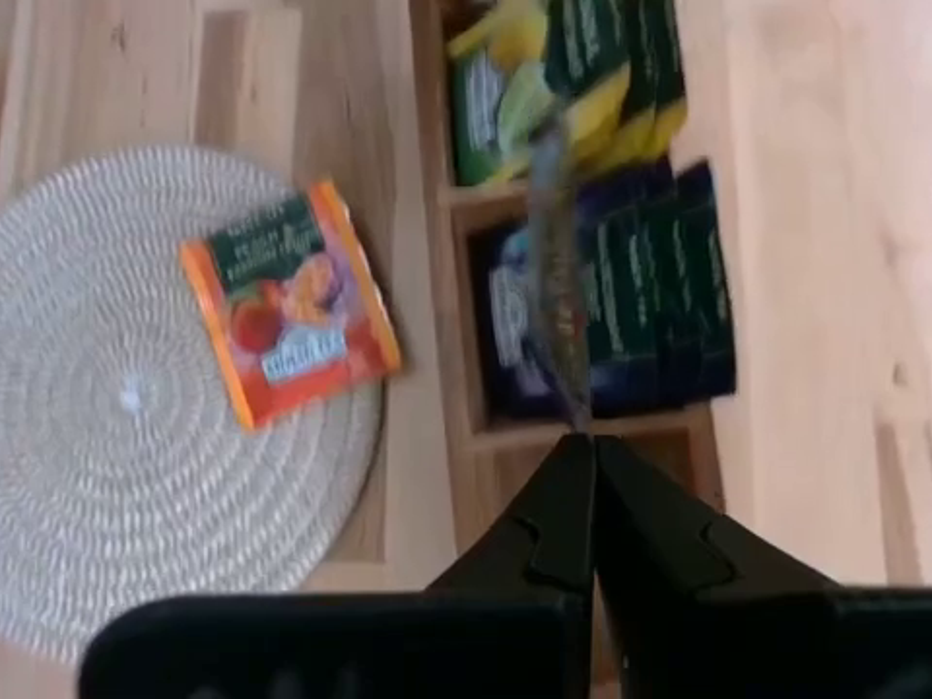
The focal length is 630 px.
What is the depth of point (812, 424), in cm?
22.6
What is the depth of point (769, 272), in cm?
23.6
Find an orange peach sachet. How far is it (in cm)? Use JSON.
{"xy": [288, 294], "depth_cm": 23.6}
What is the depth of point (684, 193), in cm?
17.6
